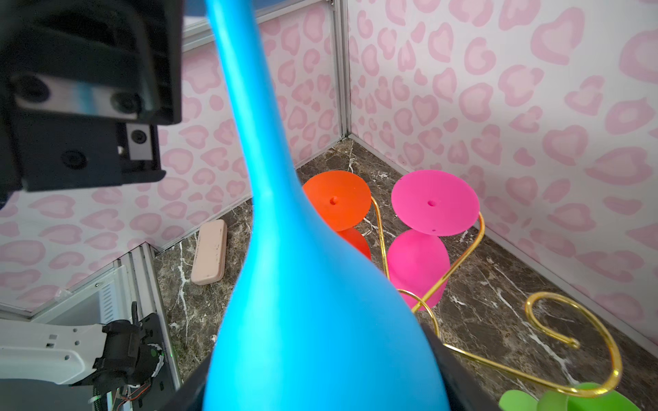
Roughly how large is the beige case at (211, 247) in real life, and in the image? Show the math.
True span ≈ 16.5 cm
Opposite edges: (205, 284), (217, 220)
Apparent span = sqrt((217 - 205)^2 + (284 - 220)^2) = 65 px
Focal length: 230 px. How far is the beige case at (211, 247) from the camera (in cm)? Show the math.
Distance = focal length * true span / apparent span = 230 * 16.5 / 65 = 58.4 cm
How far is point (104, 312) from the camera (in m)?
0.556
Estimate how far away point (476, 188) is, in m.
0.558
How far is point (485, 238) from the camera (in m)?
0.549
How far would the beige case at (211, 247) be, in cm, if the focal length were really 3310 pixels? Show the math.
Distance = focal length * true span / apparent span = 3310 * 16.5 / 65 = 840.2 cm
